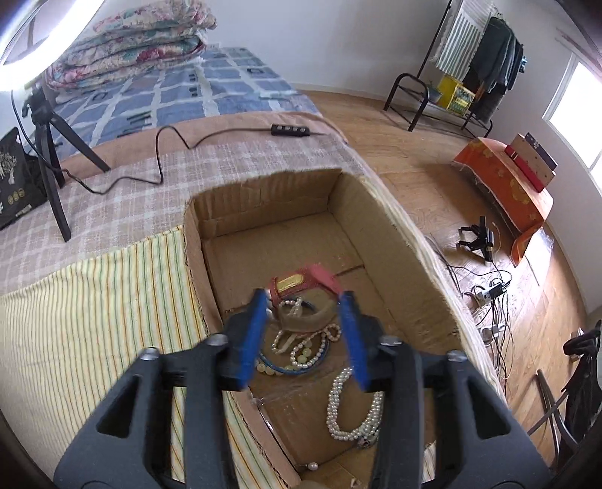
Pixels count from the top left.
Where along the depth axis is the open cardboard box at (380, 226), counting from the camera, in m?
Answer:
about 0.216 m
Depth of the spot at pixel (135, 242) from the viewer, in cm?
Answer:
about 20.6 cm
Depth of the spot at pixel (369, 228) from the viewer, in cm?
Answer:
about 22.8 cm
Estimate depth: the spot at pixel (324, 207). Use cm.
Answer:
about 26.7 cm
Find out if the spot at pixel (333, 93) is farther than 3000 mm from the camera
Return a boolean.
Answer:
false
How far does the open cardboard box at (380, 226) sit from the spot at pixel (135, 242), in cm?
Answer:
about 25.9 cm
